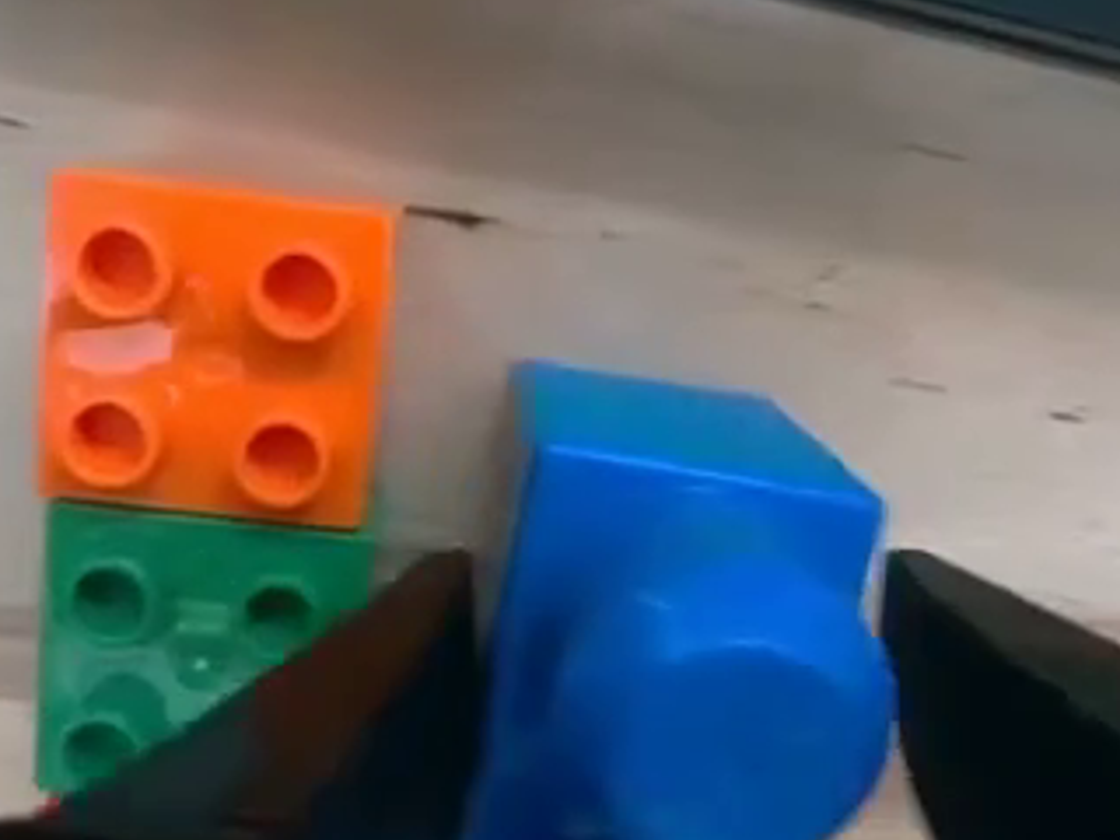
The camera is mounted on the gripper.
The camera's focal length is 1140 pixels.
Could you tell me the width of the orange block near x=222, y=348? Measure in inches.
1.2 inches
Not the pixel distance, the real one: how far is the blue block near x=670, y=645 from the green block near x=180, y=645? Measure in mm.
61 millimeters
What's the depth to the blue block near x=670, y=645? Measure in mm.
79 millimeters
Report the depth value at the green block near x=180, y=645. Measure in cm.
11.6 centimeters
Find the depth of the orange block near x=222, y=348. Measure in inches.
4.3 inches
